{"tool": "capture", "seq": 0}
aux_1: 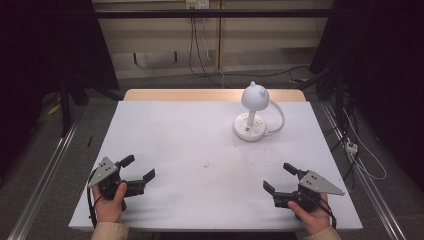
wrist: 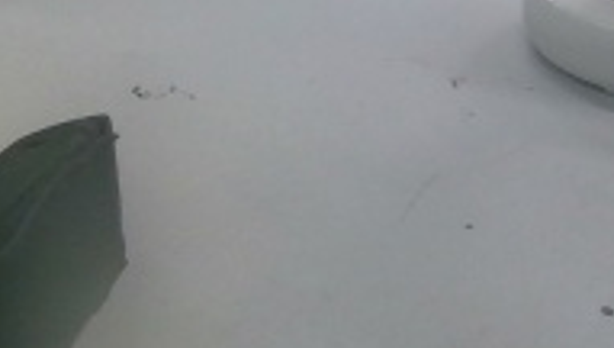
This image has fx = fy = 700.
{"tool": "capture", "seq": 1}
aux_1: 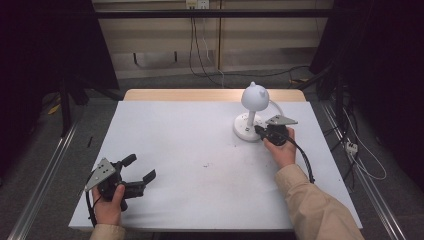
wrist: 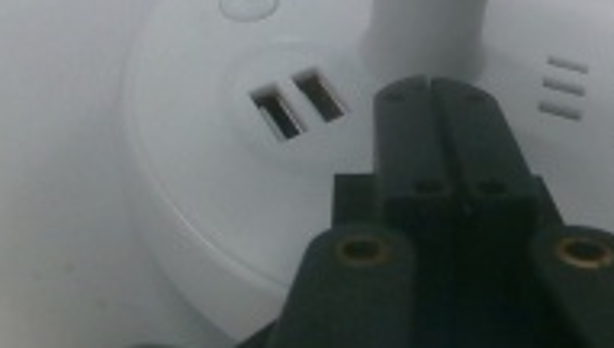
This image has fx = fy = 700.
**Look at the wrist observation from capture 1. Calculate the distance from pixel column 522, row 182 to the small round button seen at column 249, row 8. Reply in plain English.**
Around 8.2cm, point to point.

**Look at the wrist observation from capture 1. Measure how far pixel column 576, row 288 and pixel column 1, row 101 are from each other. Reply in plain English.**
roughly 14.4cm

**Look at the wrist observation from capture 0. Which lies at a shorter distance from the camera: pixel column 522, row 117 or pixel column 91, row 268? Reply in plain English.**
Pixel column 91, row 268 is closer to the camera.

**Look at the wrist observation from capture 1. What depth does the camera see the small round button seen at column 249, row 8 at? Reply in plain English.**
14.2cm.

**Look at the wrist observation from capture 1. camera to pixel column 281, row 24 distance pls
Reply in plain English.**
Depth: 13.8cm.

